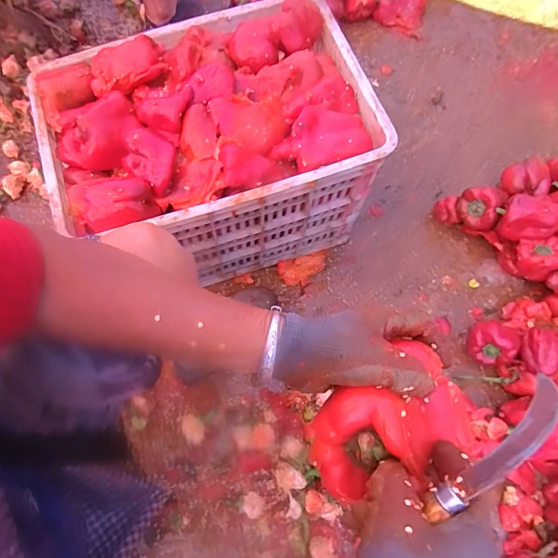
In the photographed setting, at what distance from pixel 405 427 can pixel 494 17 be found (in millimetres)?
1254

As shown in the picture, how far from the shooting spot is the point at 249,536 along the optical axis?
26.58 inches

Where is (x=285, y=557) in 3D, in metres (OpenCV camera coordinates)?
(0.009, 0.491, 0.658)

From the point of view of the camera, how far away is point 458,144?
100.4 cm

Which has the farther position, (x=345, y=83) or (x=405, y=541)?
(x=345, y=83)

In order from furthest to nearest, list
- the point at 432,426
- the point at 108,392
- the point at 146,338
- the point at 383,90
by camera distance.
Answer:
the point at 383,90, the point at 108,392, the point at 432,426, the point at 146,338

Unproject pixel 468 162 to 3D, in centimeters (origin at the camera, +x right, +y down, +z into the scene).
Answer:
(42.7, -25.9, 98.5)

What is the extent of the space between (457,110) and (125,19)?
3.043 feet

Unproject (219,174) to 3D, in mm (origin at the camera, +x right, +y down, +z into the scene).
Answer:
(-90, -147, 582)

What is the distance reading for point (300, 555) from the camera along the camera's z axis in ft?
2.158

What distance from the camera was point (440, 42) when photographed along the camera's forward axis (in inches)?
44.12

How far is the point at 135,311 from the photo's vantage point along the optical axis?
27.2 centimetres

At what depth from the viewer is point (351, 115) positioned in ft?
2.126

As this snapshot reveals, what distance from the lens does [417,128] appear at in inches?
40.10

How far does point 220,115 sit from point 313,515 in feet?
2.280

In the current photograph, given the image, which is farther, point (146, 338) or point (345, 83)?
point (345, 83)

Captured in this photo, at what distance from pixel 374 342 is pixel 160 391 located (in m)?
0.568

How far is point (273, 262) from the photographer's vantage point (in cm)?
84.9

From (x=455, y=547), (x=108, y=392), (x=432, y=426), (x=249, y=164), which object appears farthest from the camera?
(x=249, y=164)

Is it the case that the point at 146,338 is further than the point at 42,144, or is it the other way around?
the point at 42,144

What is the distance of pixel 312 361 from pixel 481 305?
2.211 ft

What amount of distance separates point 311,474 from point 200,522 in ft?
0.731

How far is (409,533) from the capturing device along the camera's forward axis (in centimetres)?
22.6
